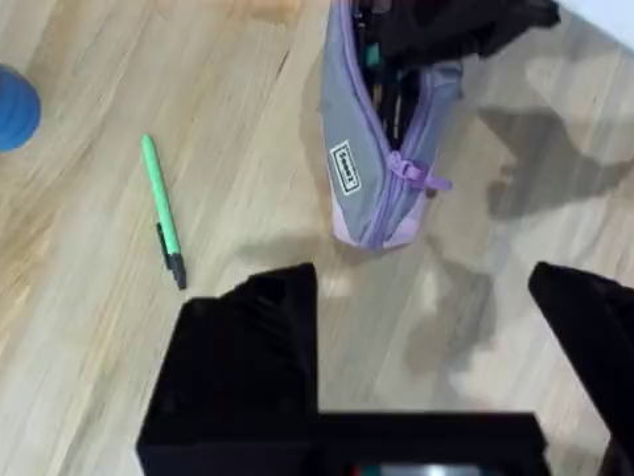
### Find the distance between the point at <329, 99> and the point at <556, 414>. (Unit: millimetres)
322 millimeters

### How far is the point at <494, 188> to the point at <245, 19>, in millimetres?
277 millimeters

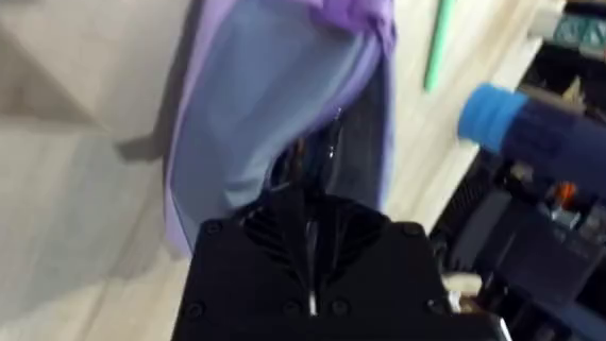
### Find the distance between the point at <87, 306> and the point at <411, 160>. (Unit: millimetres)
334 millimeters

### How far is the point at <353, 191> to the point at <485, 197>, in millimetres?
2093 millimeters

